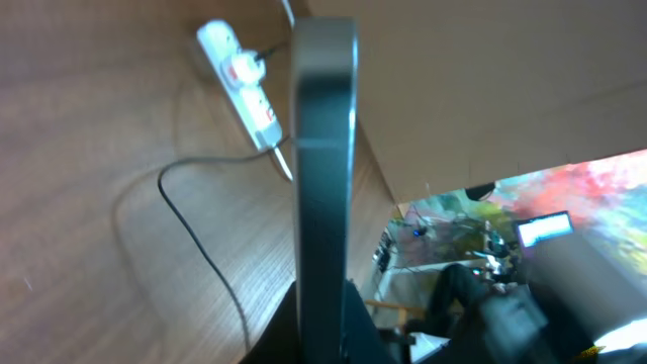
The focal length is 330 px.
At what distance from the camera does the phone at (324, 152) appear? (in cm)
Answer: 4.8
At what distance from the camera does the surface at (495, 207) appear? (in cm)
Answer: 235.4
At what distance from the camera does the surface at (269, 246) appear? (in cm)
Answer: 52.0
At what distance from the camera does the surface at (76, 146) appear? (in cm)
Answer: 32.7
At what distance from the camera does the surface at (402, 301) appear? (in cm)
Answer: 242.2
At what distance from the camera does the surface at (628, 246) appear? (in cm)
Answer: 215.8
